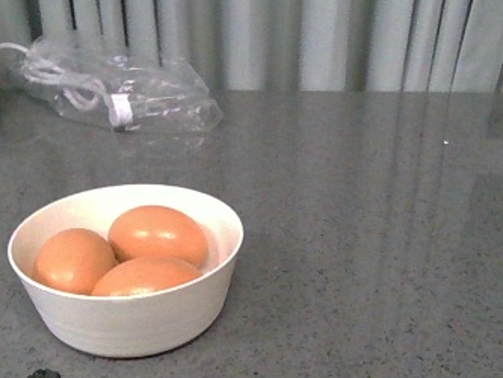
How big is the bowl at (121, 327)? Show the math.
True span ~ 10.3 cm
Edges: (15, 271), (231, 271)
Span in pixels = 231 - 15 = 216 px
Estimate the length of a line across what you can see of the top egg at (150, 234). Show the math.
True span ~ 5.4 cm
Edges: (109, 231), (206, 238)
Span in pixels = sqrt((206 - 109)**2 + (238 - 231)**2) = 97 px
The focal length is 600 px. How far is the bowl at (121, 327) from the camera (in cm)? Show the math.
Distance from the camera = focal length * true span / span in pixels = 600 * 10.3 / 216 = 28.6 cm
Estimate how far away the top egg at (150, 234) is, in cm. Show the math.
Distance from the camera = focal length * true span / span in pixels = 600 * 5.4 / 97 = 33.4 cm
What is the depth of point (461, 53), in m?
0.700
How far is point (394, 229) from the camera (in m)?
0.416
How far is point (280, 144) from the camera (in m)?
0.557
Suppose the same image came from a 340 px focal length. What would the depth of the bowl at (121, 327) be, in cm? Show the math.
Distance from the camera = focal length * true span / span in pixels = 340 * 10.3 / 216 = 16.2 cm
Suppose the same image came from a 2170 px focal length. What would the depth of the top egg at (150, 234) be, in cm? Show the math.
Distance from the camera = focal length * true span / span in pixels = 2170 * 5.4 / 97 = 120.8 cm
